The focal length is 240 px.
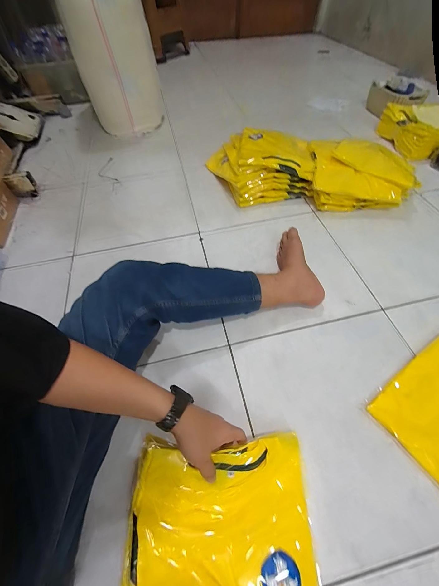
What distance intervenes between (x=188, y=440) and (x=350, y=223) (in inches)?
30.65

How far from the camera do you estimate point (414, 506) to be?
0.399 metres

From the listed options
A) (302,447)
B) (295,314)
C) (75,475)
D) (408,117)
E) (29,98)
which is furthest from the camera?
(29,98)

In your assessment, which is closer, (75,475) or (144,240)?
(75,475)

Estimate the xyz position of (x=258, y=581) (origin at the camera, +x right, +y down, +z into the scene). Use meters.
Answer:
(0.056, 0.408, 0.346)

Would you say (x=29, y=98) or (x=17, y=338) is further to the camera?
(x=29, y=98)

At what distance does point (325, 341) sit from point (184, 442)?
0.386m

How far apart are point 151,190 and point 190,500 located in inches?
37.18

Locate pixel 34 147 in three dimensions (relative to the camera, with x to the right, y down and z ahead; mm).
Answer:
(-849, -665, 1118)

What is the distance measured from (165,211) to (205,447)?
739 millimetres

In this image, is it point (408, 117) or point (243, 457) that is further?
point (408, 117)

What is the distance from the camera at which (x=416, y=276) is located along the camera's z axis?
2.181 ft

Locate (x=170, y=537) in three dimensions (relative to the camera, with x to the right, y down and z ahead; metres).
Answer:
(-0.071, 0.351, 0.351)

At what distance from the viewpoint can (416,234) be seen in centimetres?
72.8

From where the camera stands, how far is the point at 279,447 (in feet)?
1.416

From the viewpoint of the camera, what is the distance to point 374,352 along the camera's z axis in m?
0.550

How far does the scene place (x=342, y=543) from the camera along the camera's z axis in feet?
1.258

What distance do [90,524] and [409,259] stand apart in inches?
37.18

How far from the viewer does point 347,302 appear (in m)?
0.627

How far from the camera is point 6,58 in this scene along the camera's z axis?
1192 millimetres

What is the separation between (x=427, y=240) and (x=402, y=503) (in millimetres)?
663

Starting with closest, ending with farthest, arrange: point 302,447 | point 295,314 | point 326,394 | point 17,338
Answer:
1. point 17,338
2. point 302,447
3. point 326,394
4. point 295,314

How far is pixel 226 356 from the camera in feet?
1.845
